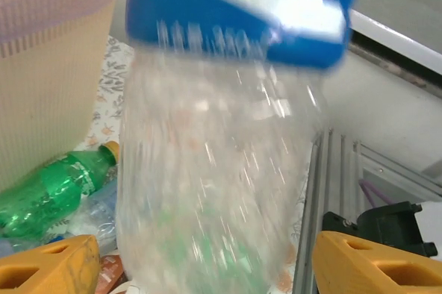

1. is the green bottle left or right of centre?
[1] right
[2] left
[2] left
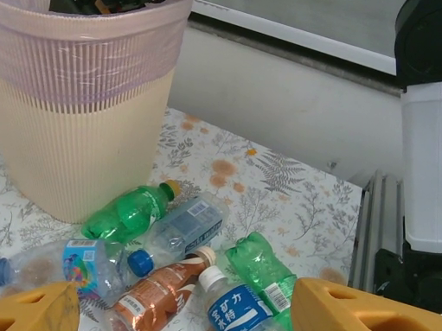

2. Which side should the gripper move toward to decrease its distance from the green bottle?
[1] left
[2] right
[1] left
